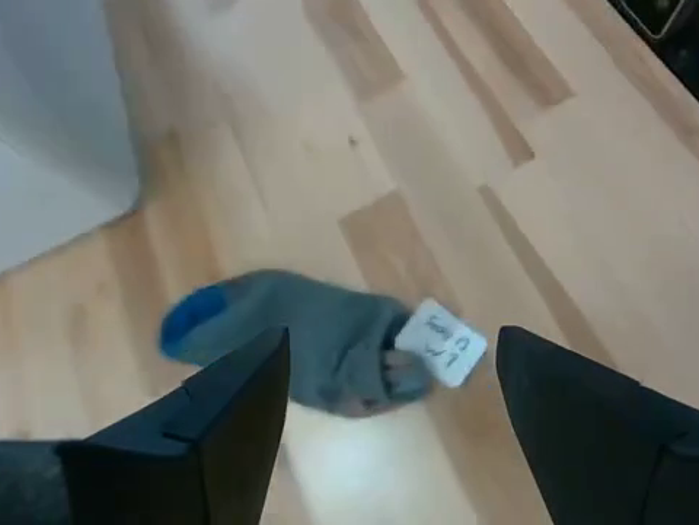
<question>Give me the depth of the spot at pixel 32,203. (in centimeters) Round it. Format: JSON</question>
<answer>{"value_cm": 31}</answer>
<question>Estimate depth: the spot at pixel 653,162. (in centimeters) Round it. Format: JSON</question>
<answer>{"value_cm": 28}</answer>
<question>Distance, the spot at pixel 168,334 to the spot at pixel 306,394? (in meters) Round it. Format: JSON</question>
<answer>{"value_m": 0.10}</answer>
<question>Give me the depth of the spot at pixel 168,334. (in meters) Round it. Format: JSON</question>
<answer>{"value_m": 0.31}</answer>
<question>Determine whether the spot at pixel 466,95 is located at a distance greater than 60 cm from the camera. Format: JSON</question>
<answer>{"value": false}</answer>
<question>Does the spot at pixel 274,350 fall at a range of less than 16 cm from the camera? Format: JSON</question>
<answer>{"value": true}</answer>
